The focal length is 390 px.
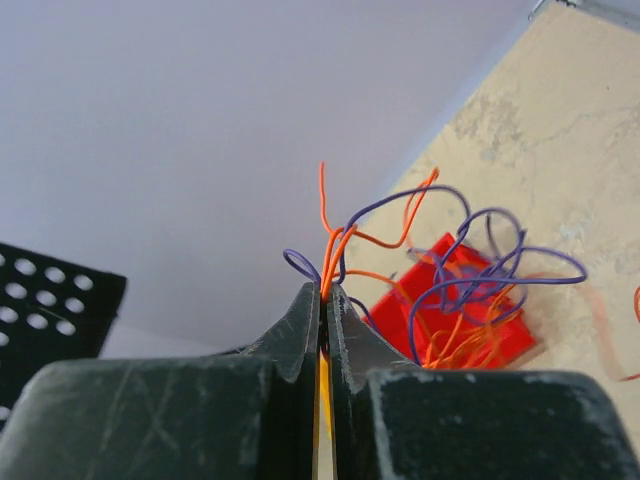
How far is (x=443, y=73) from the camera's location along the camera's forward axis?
0.735 metres

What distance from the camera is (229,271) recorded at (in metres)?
1.005

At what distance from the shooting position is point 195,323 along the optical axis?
1.124 metres

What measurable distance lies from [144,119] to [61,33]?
0.169m

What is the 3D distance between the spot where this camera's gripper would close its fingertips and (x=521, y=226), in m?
0.495

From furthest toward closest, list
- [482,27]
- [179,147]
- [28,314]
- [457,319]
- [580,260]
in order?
[179,147]
[482,27]
[28,314]
[457,319]
[580,260]

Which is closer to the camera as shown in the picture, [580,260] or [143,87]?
[580,260]

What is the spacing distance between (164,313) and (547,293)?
944 mm

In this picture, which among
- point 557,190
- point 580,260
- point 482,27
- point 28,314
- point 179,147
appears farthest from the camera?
point 179,147

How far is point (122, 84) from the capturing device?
0.675 meters

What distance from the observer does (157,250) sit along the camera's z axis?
928 millimetres

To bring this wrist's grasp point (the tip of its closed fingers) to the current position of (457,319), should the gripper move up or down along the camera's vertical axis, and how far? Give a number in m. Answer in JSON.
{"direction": "down", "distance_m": 0.093}

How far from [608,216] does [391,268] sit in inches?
15.05

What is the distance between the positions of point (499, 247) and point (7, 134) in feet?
2.858

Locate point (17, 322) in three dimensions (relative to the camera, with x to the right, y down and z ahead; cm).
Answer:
(-50.7, 12.5, 63.4)

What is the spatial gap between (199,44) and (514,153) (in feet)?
1.772

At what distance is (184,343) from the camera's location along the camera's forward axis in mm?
1164

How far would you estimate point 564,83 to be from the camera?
569 mm

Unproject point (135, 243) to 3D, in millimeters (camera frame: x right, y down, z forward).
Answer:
(-446, -6, 906)

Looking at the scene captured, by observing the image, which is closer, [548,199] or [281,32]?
[548,199]

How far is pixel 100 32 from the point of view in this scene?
2.036 ft

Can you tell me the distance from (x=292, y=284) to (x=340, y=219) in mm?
246

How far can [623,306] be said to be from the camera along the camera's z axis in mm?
421

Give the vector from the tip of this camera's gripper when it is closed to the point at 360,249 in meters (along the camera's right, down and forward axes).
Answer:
(0.074, -0.010, 0.734)

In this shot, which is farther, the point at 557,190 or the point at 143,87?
the point at 143,87

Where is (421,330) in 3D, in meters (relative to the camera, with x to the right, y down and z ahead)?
(0.132, 0.119, 0.556)

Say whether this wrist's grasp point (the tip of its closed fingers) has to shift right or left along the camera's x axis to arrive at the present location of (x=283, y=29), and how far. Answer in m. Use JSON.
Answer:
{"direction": "left", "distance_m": 0.073}
